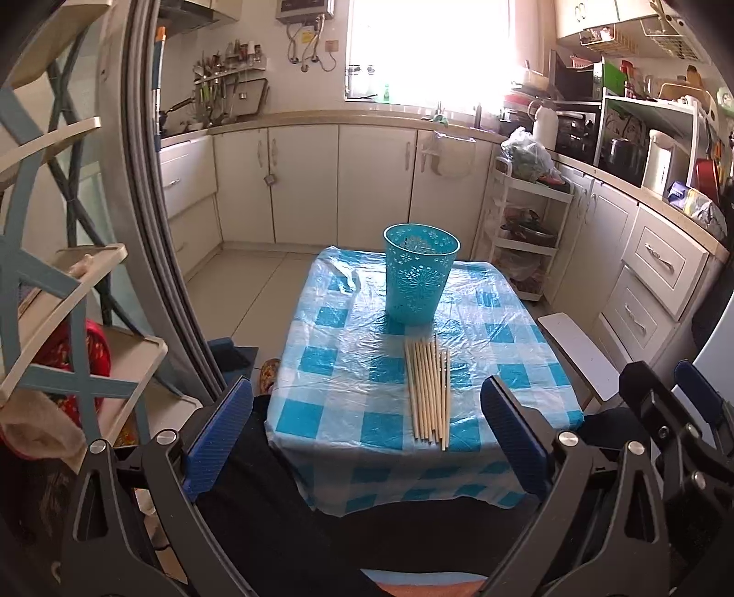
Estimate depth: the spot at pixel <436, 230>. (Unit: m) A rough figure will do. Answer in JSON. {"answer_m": 0.52}
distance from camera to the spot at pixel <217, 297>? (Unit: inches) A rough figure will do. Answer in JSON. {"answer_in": 49}
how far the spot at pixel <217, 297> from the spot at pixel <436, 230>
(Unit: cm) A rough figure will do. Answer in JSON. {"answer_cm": 114}
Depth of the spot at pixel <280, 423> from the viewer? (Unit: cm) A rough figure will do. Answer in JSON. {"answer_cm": 34}
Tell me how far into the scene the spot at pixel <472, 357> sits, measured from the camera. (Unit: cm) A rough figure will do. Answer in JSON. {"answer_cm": 47}
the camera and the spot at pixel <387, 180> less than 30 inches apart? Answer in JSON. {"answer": false}
